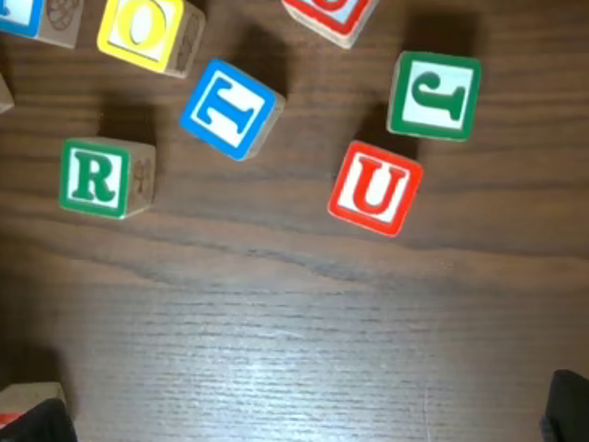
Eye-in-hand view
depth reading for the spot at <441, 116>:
0.199 m
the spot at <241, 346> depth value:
0.258 m
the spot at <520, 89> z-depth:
0.222 m
